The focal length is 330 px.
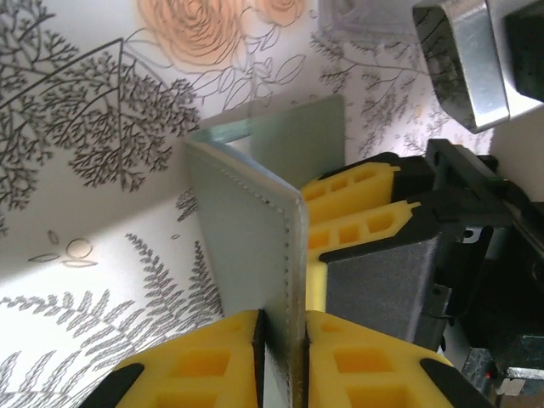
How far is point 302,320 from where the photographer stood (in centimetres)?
7.7

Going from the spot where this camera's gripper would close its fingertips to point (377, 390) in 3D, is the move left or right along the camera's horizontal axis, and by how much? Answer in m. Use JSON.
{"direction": "right", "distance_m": 0.016}

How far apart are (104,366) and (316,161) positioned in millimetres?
128

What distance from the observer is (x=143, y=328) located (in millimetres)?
131

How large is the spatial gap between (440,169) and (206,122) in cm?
9.9

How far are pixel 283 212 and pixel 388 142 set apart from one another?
168 millimetres

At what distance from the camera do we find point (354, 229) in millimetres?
119

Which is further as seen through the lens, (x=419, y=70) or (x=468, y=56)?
(x=419, y=70)

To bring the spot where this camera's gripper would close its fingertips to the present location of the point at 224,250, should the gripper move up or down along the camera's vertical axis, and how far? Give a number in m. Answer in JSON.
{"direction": "up", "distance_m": 0.018}

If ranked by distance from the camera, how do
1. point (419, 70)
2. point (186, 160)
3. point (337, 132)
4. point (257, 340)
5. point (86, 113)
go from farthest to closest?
1. point (419, 70)
2. point (337, 132)
3. point (186, 160)
4. point (86, 113)
5. point (257, 340)

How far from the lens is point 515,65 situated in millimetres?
89

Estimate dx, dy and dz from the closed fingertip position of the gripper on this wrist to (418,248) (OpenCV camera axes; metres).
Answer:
(0.042, -0.021, 0.007)

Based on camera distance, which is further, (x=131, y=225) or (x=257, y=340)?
(x=131, y=225)

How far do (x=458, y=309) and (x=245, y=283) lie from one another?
0.08 metres

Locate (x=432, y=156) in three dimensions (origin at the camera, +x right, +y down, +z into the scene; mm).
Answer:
(72, -22, 151)

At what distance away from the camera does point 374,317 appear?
117mm

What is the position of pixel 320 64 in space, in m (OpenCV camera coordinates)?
(0.022, -0.068, 0.159)

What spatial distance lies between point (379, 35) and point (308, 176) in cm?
9.1

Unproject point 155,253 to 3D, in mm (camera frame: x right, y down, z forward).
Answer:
(-46, 19, 127)

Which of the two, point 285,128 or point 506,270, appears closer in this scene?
point 506,270

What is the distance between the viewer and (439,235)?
0.327 feet

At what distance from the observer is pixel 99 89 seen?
0.10 m

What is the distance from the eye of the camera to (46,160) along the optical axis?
96mm

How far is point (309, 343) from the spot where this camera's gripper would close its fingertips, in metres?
0.02

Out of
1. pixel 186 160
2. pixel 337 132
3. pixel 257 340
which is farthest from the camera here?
pixel 337 132

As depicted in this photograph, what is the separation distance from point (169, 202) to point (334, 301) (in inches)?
2.77

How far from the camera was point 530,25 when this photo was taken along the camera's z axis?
8.0 cm
